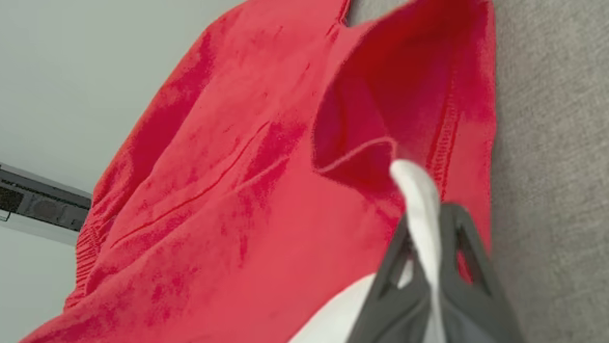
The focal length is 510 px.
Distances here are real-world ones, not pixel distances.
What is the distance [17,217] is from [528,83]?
1112mm

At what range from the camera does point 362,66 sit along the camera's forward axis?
0.17 meters

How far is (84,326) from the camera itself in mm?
273

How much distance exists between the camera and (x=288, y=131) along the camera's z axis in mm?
252

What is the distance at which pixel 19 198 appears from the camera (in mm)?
1302

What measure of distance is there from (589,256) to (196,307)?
17.8 cm

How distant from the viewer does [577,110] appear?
0.13 m

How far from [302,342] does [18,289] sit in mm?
1026

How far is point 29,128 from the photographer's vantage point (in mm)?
1163

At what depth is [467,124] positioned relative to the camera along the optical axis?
0.16 m

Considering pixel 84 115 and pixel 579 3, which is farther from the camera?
pixel 84 115

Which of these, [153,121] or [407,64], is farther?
[153,121]

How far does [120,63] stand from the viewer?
0.98 meters

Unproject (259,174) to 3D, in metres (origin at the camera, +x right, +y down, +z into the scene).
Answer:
(-0.019, 0.002, 0.247)

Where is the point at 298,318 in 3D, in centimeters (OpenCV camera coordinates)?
(-0.1, 5.1, 18.3)

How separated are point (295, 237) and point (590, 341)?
12.4 centimetres

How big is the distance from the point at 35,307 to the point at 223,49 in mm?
869

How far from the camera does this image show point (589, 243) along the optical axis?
11.3cm

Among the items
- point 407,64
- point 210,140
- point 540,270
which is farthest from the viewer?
point 210,140

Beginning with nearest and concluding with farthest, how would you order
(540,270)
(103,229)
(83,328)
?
1. (540,270)
2. (83,328)
3. (103,229)

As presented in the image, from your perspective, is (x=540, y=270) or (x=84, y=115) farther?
(x=84, y=115)

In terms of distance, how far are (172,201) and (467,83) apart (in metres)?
0.20

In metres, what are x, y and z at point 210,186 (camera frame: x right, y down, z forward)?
(-0.048, 0.009, 0.290)
